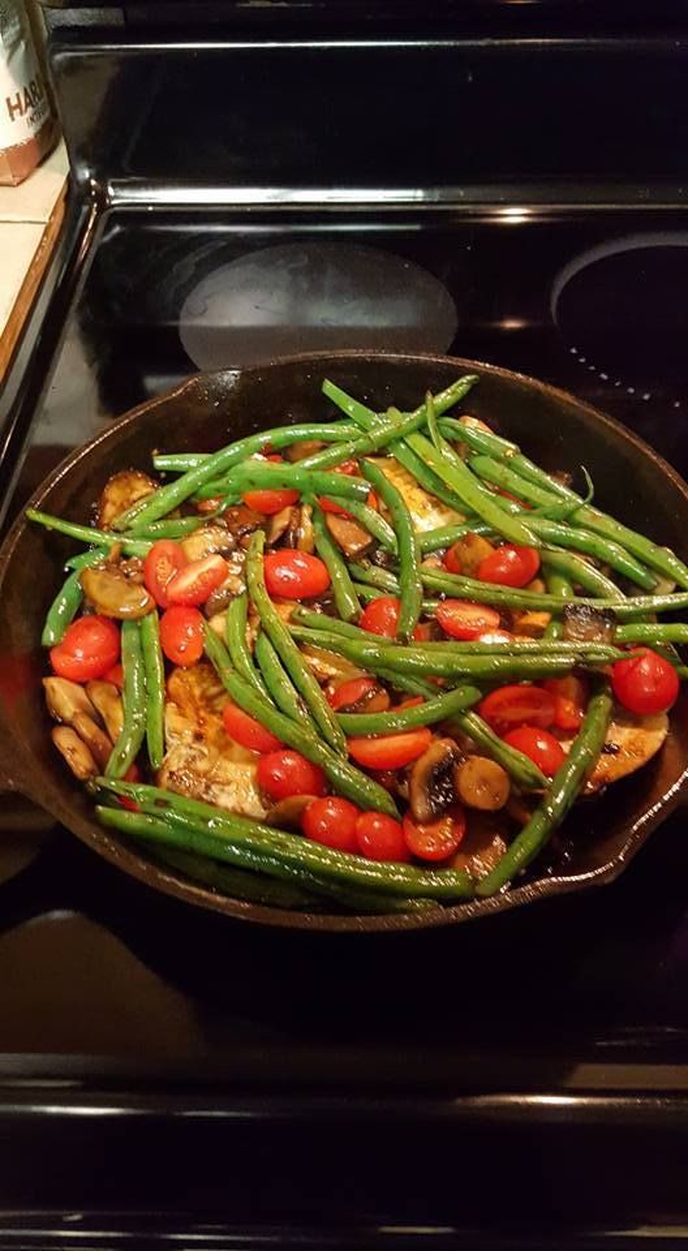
Is it the cooked chicken slice at column 206, row 746 or the stove burner element at column 313, row 306 that's closer to the camera?
the cooked chicken slice

How far into the scene is the sliced mushroom at column 434, row 781, counting from the camera? A rough figure will do.
~501mm

the camera and the spot at column 236, row 243 more than 300mm apart?
yes

how far away is the halved cherry tomato at column 390, row 748 from the camera in this shot
A rough figure will do.
~514mm

